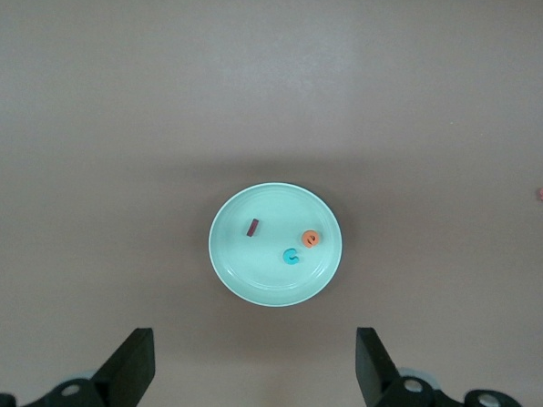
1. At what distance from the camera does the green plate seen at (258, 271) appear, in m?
0.557 m
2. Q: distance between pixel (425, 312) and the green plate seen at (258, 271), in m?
0.282 m
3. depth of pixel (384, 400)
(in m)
0.100 m
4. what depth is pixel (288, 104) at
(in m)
0.496 m
